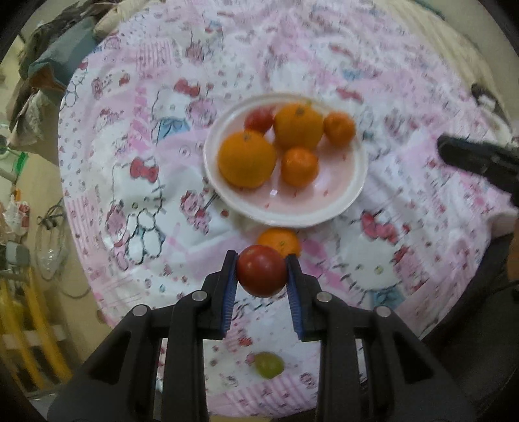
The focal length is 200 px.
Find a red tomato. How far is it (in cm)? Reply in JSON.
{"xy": [262, 274], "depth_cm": 9.7}
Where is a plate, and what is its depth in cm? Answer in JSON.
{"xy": [276, 204], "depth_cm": 22.1}
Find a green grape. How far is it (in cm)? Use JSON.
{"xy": [269, 365], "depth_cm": 15.2}
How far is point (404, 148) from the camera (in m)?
0.252
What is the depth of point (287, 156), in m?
0.211
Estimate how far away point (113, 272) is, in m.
0.194
